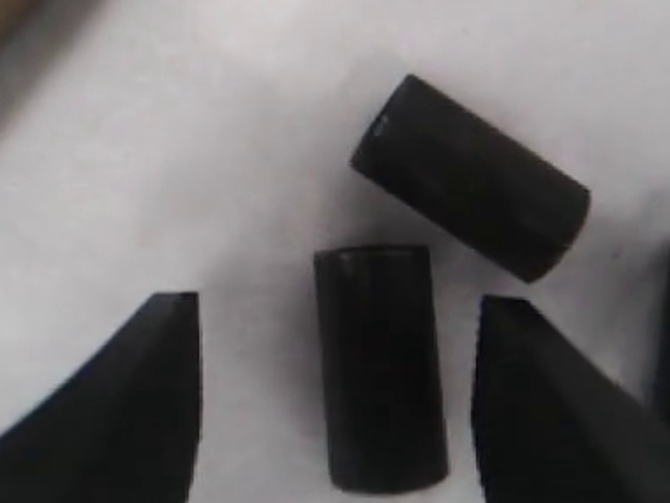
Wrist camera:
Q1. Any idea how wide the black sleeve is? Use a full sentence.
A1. To grasp the black sleeve, the gripper must open about 1.7 centimetres.

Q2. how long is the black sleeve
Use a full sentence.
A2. A ruler laid along the black sleeve would read about 3.4 centimetres.

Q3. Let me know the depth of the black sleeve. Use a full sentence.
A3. The camera sees the black sleeve at a depth of 12.1 centimetres.

